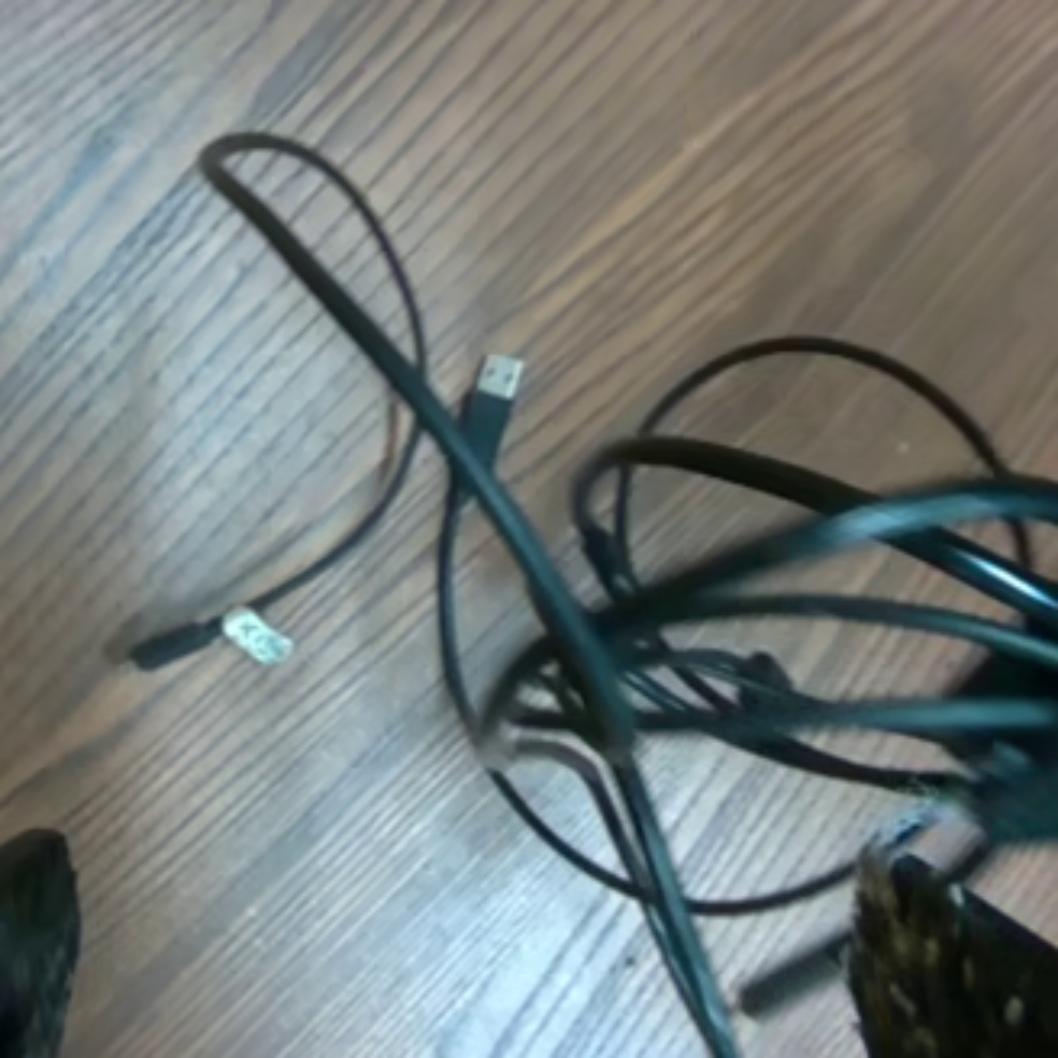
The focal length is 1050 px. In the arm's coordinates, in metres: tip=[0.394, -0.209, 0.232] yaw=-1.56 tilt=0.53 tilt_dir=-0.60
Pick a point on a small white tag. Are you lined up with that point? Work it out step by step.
Small white tag: at (266, 646)
Going straight down, the gripper lands at: (229, 614)
Offset right in the picture ≈ 0.011 m
Offset up in the picture ≈ -0.009 m
Picture right, in the arm's axes = (cos(yaw), sin(yaw)) = (cos(-1.56), sin(-1.56)) = (0.011, -1.000)
Picture up, in the arm's axes = (-sin(yaw), cos(yaw)) = (1.000, 0.011)
Move = offset right × picture right + offset up × picture up = 0.011 × (0.011, -1.000) + (-0.009) × (1.000, 0.011) = (-0.009, -0.011) m
New position = tip + move = (0.394, -0.209) + (-0.009, -0.011) = (0.385, -0.220) m
Length of the move = √((-0.009)² + (-0.011)²) = 0.014 m
Lined up (within 0.02 m)? 0.014 < 0.02, so yes
